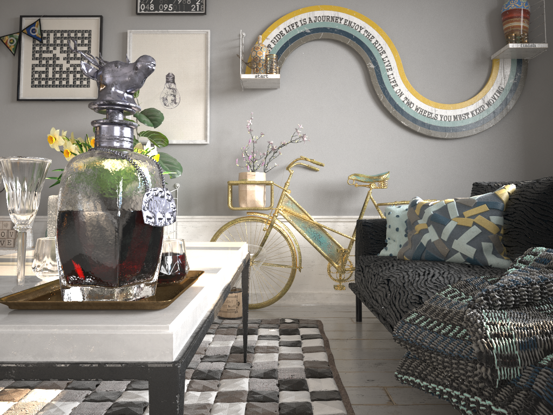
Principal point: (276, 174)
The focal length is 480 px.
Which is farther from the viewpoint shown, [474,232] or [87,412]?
[474,232]

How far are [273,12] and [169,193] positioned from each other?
113 inches

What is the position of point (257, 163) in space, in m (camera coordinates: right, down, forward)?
(-0.13, -0.08, 3.31)

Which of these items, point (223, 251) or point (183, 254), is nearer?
point (183, 254)

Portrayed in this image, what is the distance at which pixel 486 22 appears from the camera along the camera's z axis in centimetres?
338

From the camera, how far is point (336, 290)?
3.25 metres

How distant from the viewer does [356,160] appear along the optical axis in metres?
3.31

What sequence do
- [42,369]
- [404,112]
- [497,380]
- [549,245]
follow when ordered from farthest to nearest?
[404,112] → [549,245] → [497,380] → [42,369]

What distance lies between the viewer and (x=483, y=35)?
337cm

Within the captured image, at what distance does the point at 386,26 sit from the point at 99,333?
3214 millimetres

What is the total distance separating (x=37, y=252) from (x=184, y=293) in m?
0.34

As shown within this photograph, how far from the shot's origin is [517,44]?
3.09 m

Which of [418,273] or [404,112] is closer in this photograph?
[418,273]

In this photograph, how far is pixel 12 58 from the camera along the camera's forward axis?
3369 millimetres

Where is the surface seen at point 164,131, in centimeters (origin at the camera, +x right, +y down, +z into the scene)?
(-77, -30, 331)

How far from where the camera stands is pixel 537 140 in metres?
3.32

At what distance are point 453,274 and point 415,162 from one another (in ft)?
5.43

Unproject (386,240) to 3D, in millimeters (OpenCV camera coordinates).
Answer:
(588, 348, 2543)

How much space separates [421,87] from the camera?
11.0 feet

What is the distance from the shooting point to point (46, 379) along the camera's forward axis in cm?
57

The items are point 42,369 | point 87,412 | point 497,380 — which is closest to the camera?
point 42,369

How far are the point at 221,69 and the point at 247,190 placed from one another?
0.92 meters

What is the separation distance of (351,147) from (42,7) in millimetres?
2405
